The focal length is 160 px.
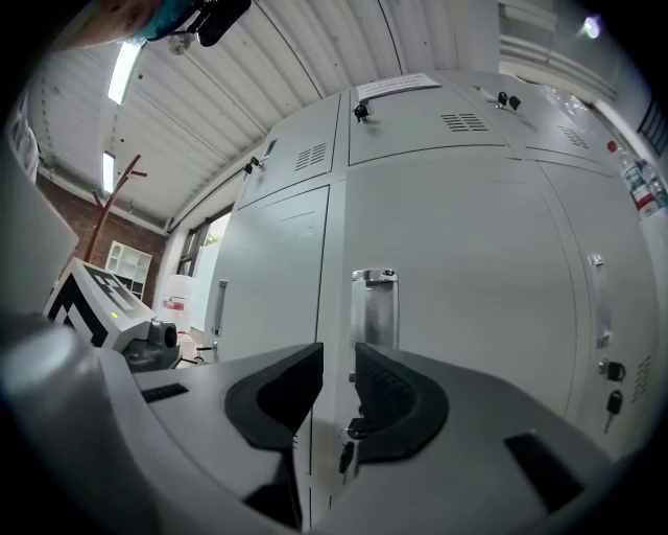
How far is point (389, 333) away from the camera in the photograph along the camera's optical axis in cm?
13.2

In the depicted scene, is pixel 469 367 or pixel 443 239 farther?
pixel 443 239

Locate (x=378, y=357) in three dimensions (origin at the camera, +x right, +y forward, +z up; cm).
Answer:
(2.6, 8.7, -5.6)

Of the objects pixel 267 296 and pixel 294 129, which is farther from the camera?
pixel 294 129

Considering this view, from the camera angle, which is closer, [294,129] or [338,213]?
[338,213]

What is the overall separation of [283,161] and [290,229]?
217mm

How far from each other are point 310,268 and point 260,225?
0.155m

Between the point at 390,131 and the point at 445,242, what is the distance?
224 mm

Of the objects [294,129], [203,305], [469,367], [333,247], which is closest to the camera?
[469,367]

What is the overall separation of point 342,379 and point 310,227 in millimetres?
191

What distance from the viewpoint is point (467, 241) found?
0.128 m

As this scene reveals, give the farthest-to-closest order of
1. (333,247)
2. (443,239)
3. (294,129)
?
(294,129) → (333,247) → (443,239)

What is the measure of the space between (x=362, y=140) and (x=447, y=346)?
0.320m

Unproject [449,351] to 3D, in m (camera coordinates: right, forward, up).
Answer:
(0.098, 0.109, -0.074)

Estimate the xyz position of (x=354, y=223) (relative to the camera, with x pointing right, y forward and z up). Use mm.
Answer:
(22, 187, 52)

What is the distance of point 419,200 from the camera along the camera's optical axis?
161 mm

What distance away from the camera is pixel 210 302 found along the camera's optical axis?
0.280m

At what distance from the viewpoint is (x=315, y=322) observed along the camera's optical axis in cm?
17.2

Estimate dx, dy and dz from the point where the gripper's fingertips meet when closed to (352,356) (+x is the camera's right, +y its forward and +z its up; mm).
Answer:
(23, 35, -36)

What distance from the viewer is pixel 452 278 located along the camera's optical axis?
12.6 cm

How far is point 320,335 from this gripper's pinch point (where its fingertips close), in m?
0.063

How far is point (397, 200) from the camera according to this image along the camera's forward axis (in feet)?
0.567

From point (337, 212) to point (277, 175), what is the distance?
0.214m

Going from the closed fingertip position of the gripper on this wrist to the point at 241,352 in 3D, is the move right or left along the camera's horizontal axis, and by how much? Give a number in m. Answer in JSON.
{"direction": "left", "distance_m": 0.139}

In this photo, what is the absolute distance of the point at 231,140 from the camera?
1.339 metres

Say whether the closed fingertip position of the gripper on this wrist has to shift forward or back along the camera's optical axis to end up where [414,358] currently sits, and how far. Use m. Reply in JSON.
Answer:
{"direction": "back", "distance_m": 0.028}

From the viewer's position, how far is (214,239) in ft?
6.913
